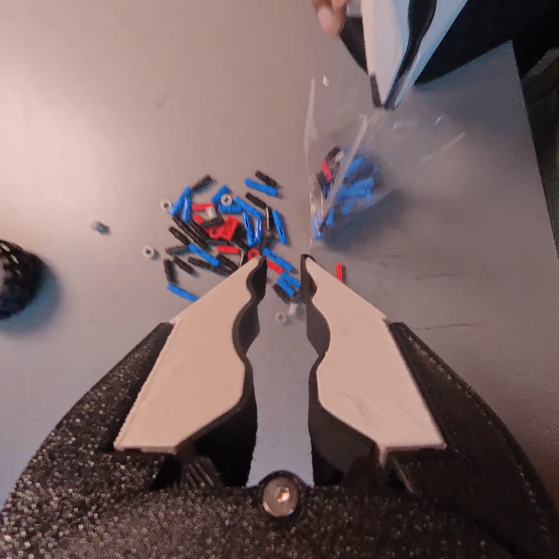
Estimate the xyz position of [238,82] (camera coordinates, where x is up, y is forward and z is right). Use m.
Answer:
(0.145, 0.246, -0.030)

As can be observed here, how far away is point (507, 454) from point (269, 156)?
0.737ft

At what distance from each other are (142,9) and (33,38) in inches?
3.26

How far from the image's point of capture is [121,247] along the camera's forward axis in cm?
23.3

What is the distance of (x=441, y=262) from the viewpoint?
0.749 ft

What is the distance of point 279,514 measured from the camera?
4.9cm

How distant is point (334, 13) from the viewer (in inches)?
6.88

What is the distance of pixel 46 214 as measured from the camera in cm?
23.6

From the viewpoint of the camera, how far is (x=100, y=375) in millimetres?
222

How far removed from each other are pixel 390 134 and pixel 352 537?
253mm

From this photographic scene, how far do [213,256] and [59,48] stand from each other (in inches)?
7.59

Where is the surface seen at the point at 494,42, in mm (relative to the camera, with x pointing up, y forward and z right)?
(171, 237, 156)

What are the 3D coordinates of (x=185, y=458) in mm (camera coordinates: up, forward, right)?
(-36, 61, -19)

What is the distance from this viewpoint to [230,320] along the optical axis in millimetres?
97

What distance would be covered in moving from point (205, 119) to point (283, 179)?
0.073 meters

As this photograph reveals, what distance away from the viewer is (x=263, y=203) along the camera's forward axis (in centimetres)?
23.1

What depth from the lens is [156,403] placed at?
7.1cm

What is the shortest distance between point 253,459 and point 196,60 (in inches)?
11.53
